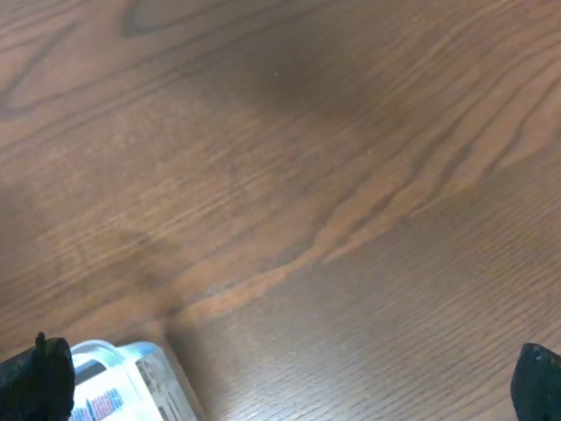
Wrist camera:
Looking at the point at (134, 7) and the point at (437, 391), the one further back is the point at (134, 7).
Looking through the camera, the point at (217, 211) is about 35.7 centimetres away.
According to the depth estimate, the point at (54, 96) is 38.2 centimetres from the camera.
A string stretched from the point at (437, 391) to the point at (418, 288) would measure 7.6 centimetres.
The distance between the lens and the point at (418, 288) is 33.5 centimetres.
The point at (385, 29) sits 36.9 centimetres from the camera.
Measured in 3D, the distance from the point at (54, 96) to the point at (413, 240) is 32.0 centimetres.
